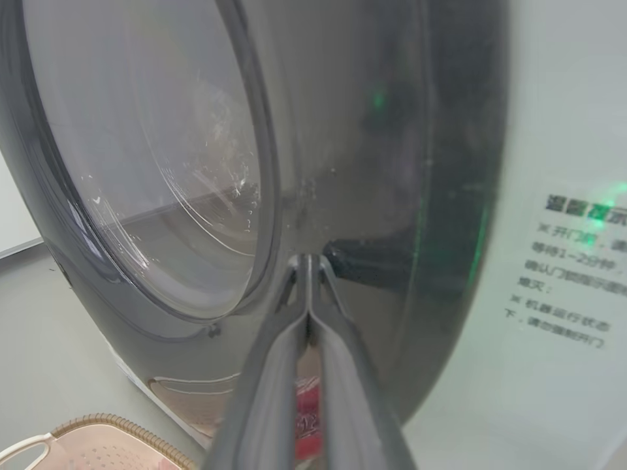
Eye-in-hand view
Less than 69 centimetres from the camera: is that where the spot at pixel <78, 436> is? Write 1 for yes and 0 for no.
1
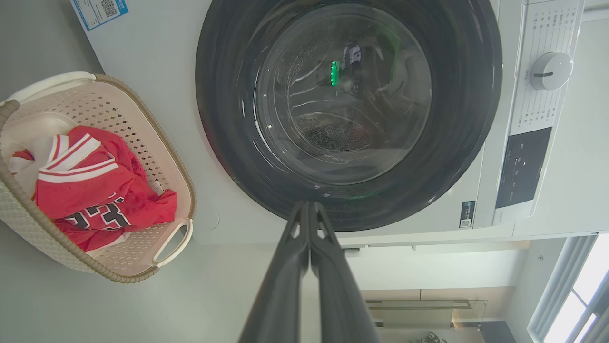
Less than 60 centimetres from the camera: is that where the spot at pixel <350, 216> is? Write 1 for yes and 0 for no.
1
